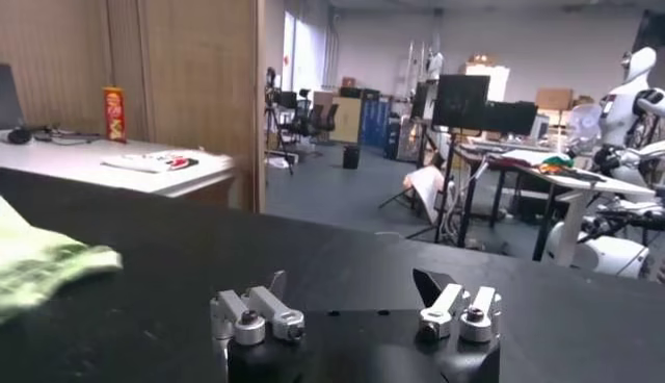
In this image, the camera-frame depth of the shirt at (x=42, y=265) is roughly 39cm.
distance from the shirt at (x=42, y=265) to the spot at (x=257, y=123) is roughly 79cm
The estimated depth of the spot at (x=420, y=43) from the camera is 644cm.
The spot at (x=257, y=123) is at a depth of 110cm.
